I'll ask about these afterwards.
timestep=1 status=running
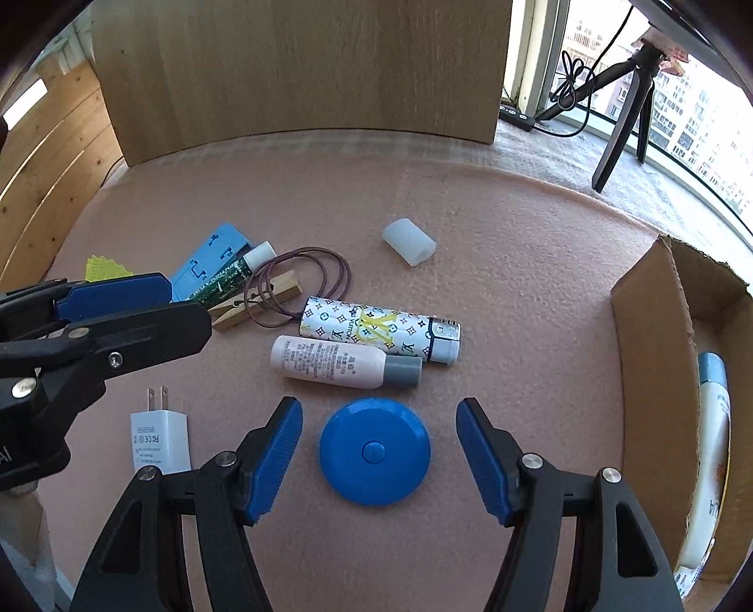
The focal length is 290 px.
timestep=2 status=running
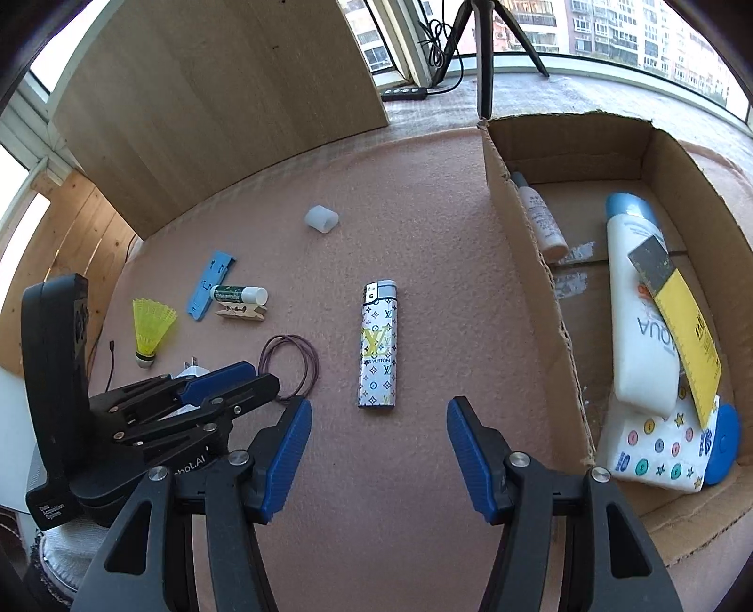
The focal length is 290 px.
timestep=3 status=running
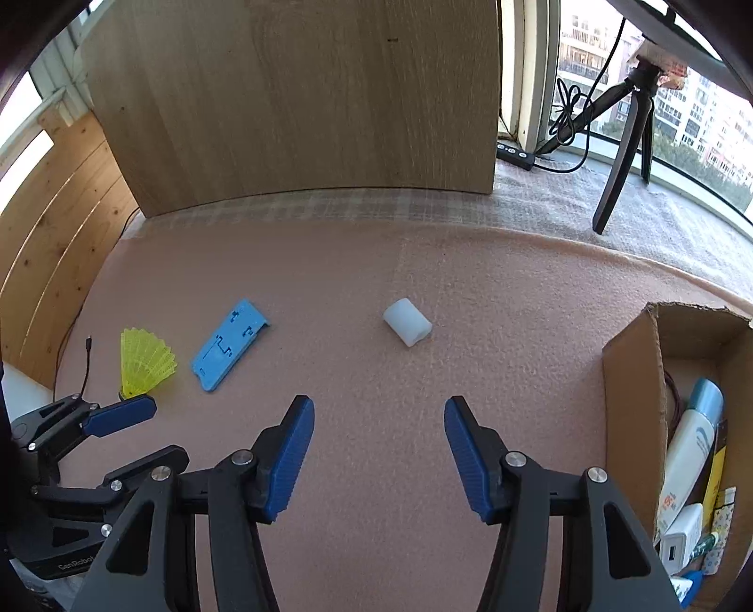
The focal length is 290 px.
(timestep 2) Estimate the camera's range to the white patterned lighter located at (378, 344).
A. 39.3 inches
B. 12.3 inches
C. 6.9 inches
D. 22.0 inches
C. 6.9 inches
